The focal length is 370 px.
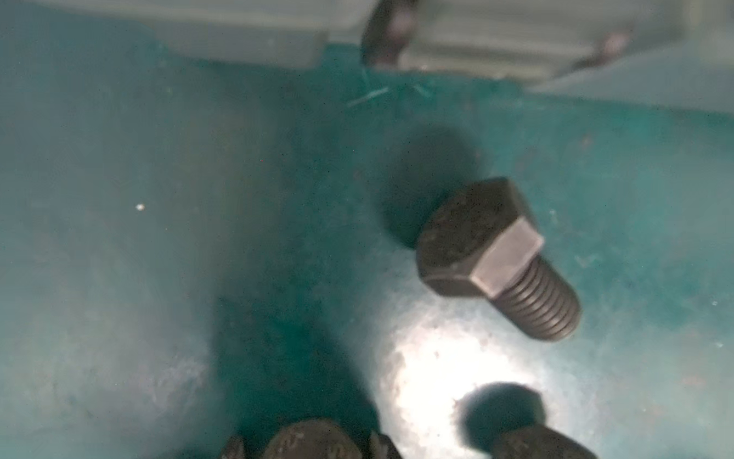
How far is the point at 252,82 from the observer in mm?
75

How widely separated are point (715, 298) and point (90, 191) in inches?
5.80

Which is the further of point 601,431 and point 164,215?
point 601,431

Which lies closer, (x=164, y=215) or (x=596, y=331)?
(x=164, y=215)

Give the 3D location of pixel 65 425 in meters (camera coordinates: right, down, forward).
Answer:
(-0.076, 0.046, 0.080)

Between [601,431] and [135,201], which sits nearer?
[135,201]

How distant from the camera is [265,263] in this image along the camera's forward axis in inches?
3.23

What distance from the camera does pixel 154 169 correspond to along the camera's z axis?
0.244 ft

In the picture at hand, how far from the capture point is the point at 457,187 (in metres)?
0.088

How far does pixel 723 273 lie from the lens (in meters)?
0.102

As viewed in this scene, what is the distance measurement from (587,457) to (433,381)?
36 millimetres

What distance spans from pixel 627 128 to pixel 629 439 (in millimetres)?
75

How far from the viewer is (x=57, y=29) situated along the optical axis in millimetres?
66

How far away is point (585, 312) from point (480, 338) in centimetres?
2.6

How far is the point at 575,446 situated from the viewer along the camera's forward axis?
3.70 inches

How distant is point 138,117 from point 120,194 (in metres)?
0.016

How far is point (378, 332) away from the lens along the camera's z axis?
90mm

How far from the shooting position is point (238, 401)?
3.41 inches

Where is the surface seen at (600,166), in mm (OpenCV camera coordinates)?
(50, -13, 92)

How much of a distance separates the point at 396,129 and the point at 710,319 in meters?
0.089

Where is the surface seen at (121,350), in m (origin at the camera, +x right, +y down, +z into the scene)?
(-0.059, 0.027, 0.079)
